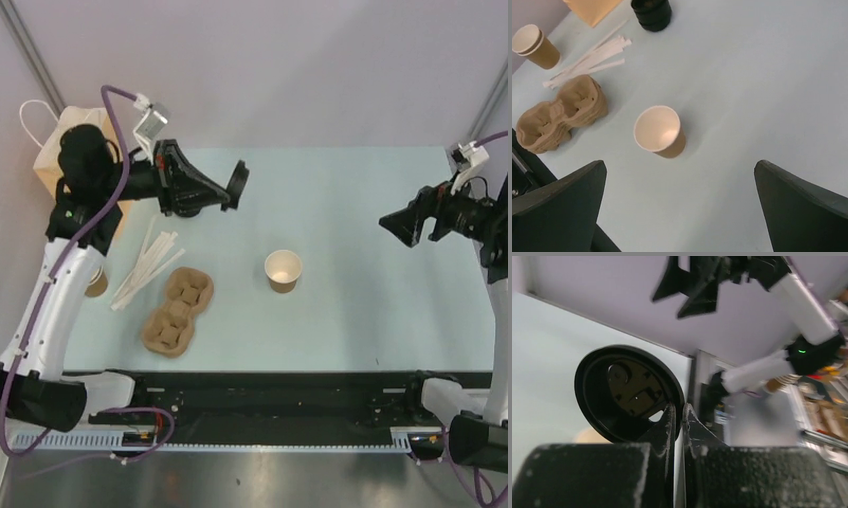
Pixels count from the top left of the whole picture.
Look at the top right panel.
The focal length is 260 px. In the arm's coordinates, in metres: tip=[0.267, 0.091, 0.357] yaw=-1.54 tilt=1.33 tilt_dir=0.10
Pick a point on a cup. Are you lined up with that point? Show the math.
Cup: at (660, 131)
Going straight down, the gripper lands at: (735, 226)
Error right in the image ≈ -0.126 m
Error up in the image ≈ 0.176 m
Image right, in the arm's axes = (cos(yaw), sin(yaw)) = (cos(-1.54), sin(-1.54)) = (0.031, -1.000)
Image up, in the arm's axes = (-sin(yaw), cos(yaw)) = (1.000, 0.031)
Move = error right × image right + error up × image up = -0.126 × (0.031, -1.000) + 0.176 × (1.000, 0.031) = (0.172, 0.131) m
Target = tip + move = (0.267, 0.091) + (0.172, 0.131) = (0.439, 0.222) m
Length of the move = √(0.172² + 0.131²) = 0.216 m
Lined up (within 0.02 m)? 0.216 ≥ 0.02, so no
